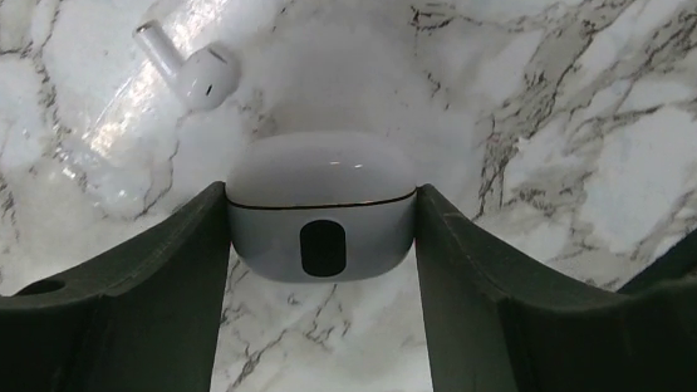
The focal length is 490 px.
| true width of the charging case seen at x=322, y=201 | 5.0 cm |
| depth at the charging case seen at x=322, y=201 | 12.8 cm |
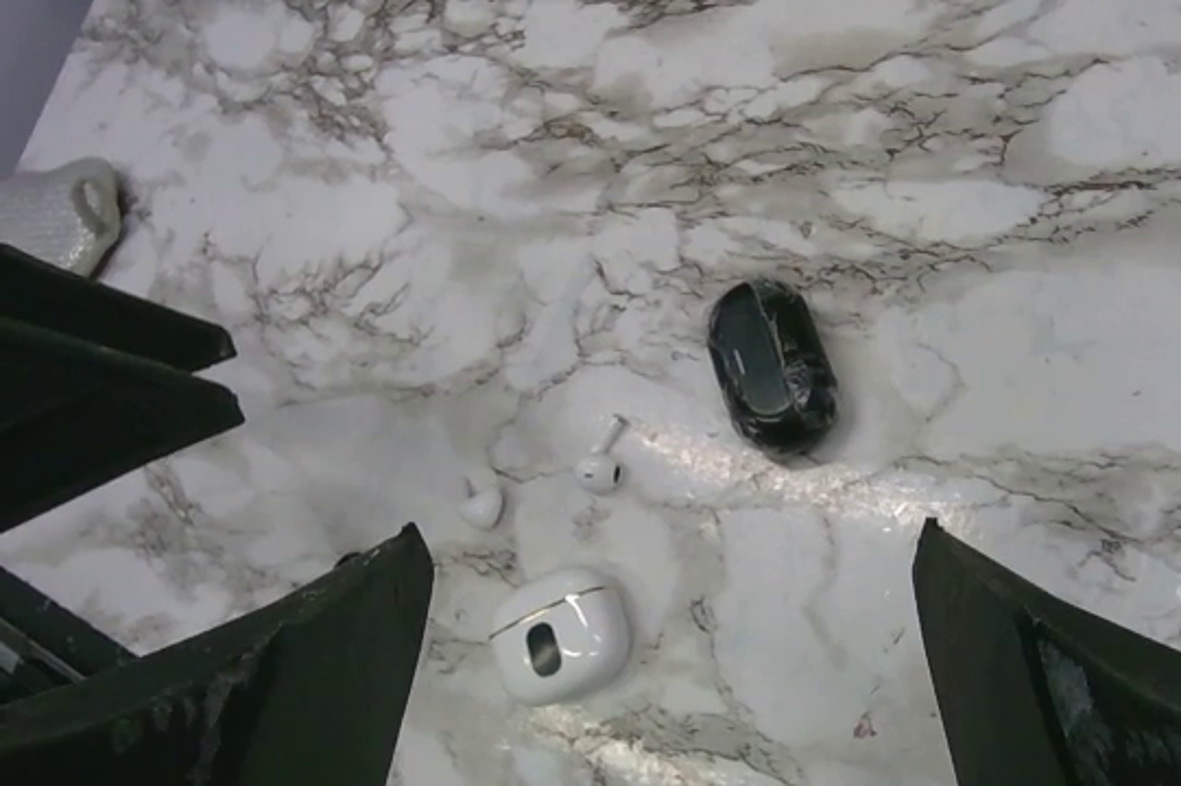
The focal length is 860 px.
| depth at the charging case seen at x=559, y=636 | 30.4 cm |
